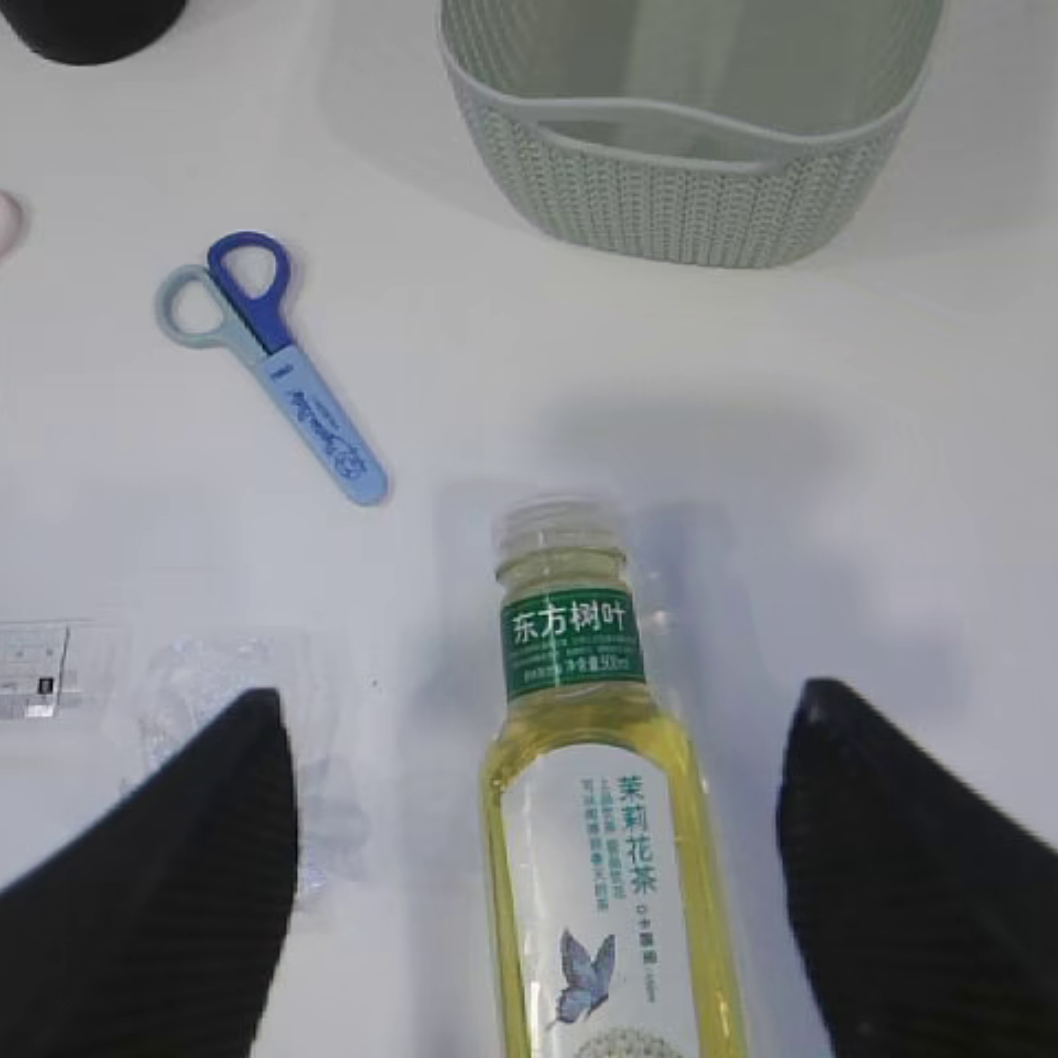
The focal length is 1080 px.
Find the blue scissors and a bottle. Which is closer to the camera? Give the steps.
Blue scissors: at (256, 331), depth ≈ 39.7 cm
Bottle: at (613, 953), depth ≈ 26.0 cm
Compare the depths: 26.0 < 39.7
Closer to the camera: bottle
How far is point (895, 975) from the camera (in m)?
0.088
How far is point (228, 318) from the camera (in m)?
0.400
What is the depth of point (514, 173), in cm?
36.2
